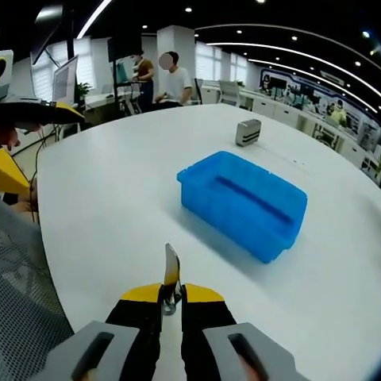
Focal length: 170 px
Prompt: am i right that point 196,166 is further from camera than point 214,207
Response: yes

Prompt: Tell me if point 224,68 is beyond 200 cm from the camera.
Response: yes

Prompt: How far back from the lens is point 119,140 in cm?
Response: 45.7 cm.

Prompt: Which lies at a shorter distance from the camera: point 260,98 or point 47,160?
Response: Closer: point 47,160

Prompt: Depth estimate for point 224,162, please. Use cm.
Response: Close to 29.3 cm.

